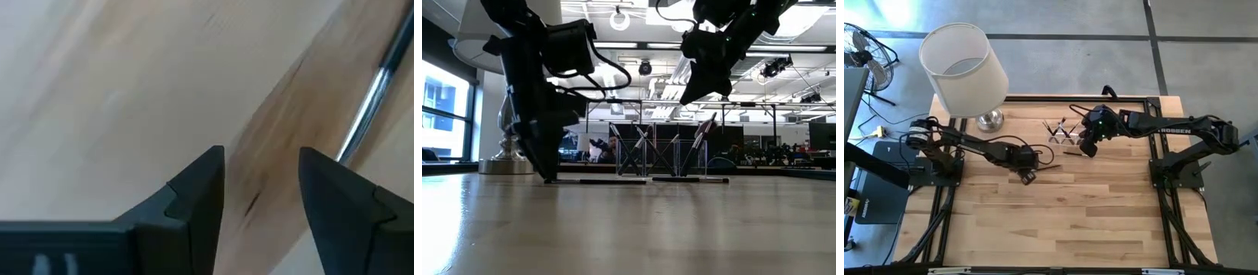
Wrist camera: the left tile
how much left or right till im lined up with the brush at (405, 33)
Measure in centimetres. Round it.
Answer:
5 centimetres right
